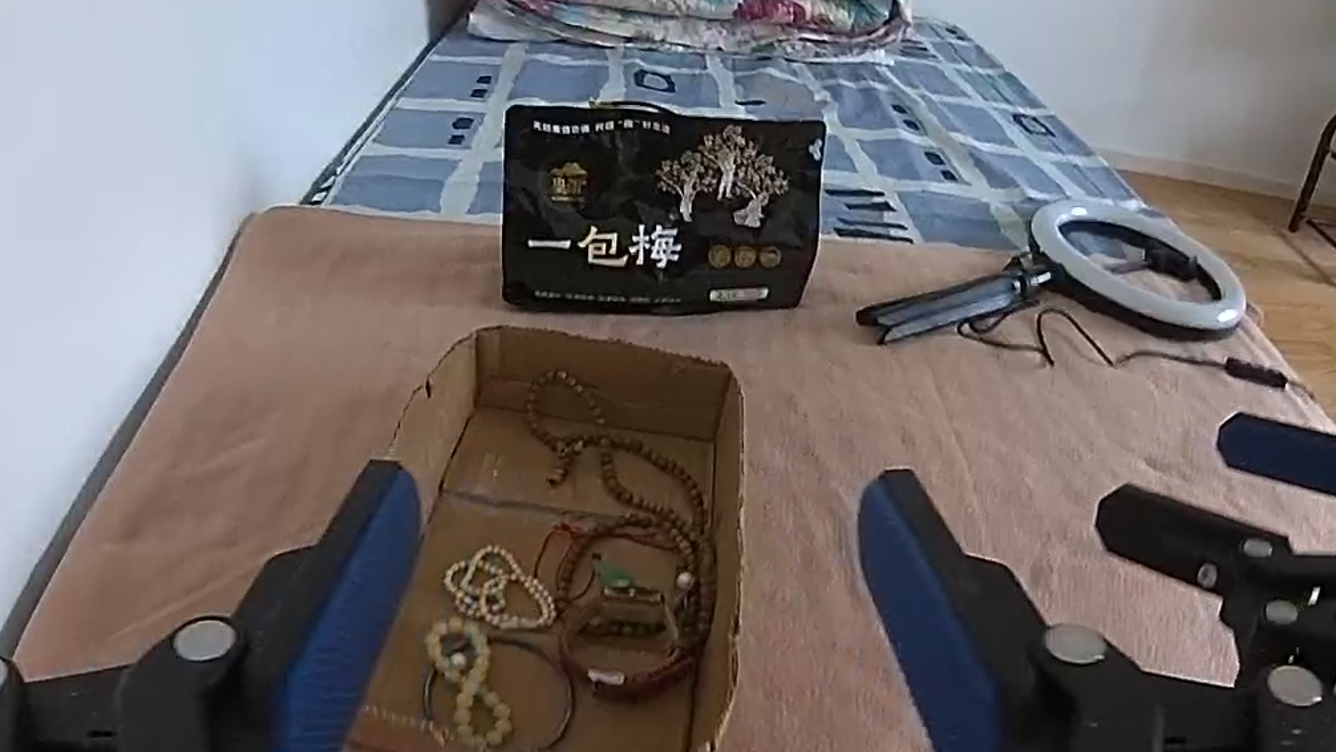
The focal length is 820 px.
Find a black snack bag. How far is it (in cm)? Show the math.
Pixel: (664, 229)
Endpoints: (501, 203), (821, 214)
Span in pixels = sqrt((821 - 501)**2 + (214 - 203)**2) = 320 px
Actual span ~ 23.6 cm
Depth = focal length * actual span / span in pixels = 820 * 23.6 / 320 = 60.5 cm
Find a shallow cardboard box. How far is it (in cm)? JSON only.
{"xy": [727, 481], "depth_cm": 42.8}
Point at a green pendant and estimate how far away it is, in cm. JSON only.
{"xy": [615, 577], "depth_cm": 40.4}
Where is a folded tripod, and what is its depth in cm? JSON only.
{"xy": [1015, 287], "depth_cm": 65.5}
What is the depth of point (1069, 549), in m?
0.43
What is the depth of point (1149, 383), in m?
0.58
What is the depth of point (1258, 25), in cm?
159.7
